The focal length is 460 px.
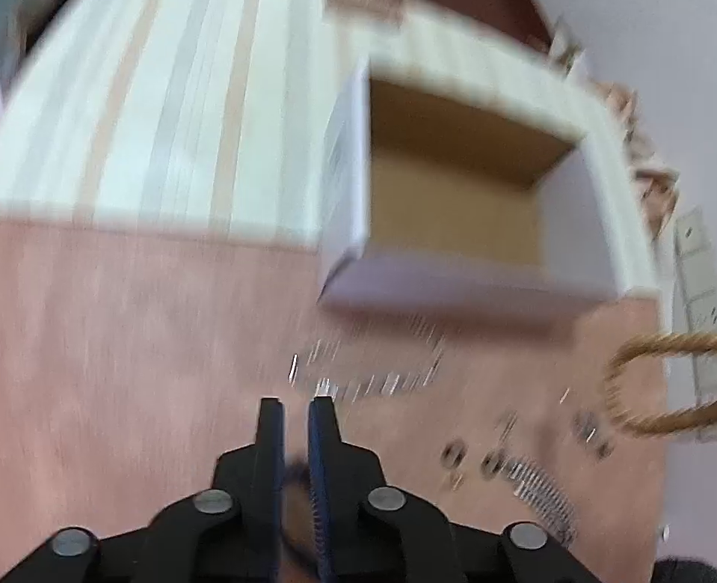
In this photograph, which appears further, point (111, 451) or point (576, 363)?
point (576, 363)

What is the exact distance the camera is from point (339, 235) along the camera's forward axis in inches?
8.76

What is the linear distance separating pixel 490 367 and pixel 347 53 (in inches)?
10.12

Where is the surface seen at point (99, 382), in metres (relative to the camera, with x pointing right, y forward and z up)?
(-0.130, 0.203, -0.047)

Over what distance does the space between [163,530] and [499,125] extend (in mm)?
291

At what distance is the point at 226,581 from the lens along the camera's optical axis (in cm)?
6.6

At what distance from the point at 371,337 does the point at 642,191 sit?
30.19 inches

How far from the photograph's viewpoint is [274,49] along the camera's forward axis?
0.309 m

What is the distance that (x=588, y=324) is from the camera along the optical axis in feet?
1.075

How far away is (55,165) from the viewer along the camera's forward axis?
22.6 cm

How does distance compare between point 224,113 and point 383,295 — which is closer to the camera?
point 383,295

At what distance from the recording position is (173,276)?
23.4 centimetres

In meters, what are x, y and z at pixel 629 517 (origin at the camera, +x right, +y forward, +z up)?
(0.227, 0.292, -0.178)

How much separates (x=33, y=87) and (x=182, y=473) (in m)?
0.272

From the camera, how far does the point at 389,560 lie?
0.237 ft

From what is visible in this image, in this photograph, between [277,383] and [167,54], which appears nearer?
[277,383]

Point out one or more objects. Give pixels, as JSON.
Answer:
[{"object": "flat chain bracelet", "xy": [540, 486]}, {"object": "black band", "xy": [294, 482]}]

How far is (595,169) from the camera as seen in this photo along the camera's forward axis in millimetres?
281
